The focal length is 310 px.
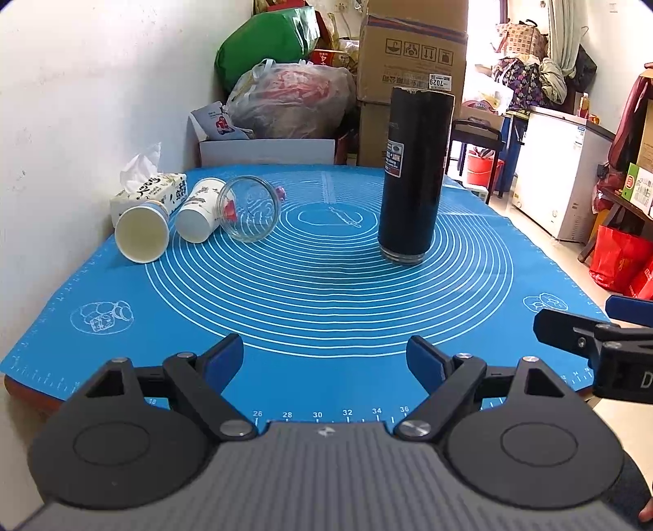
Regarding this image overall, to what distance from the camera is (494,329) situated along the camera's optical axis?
25.0cm

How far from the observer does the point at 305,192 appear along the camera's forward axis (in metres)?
0.541

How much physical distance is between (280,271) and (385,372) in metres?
0.159

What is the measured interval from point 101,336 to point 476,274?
40.0cm

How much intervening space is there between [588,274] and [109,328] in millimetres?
1897

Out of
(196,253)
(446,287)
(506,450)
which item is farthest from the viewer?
(196,253)

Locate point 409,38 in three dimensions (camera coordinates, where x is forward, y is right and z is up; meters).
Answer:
(0.537, 0.189, 0.525)

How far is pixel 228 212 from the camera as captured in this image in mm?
383

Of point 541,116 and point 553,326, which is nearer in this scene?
point 553,326

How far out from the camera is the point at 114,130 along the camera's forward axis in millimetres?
368

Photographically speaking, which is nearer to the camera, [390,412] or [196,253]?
[390,412]

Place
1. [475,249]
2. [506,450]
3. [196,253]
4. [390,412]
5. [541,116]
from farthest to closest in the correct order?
1. [541,116]
2. [475,249]
3. [196,253]
4. [390,412]
5. [506,450]

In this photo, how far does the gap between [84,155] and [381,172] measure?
2.047 feet

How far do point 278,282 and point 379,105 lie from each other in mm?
620

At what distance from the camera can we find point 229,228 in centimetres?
37.1

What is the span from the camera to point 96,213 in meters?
0.357

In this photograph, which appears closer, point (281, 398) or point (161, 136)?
point (281, 398)

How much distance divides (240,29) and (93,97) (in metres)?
0.621

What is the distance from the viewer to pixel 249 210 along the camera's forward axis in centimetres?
42.5

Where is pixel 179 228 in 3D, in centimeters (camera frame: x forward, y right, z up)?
(35.0, -18.6, 4.8)

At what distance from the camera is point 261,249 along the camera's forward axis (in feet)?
1.170

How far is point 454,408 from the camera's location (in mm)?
66

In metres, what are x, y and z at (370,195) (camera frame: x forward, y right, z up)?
(0.544, 0.078, 0.132)
